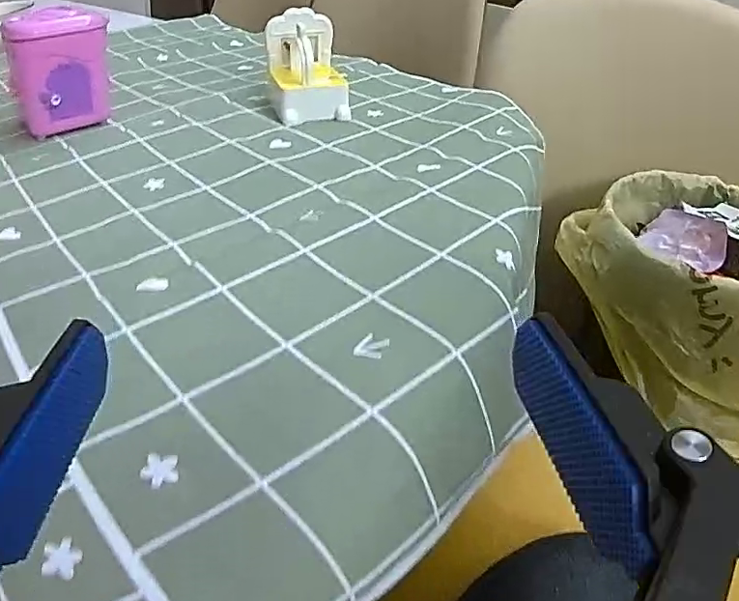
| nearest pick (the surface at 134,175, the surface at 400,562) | the surface at 400,562 |
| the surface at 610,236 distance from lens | 17.4 inches |
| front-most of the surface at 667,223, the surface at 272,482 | the surface at 272,482 |
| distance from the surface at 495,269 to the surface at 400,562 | 6.2 inches |
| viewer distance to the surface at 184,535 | 6.7 inches |
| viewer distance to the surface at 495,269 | 11.6 inches |
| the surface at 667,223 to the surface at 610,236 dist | 2.8 inches |
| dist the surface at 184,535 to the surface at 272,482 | 1.4 inches |
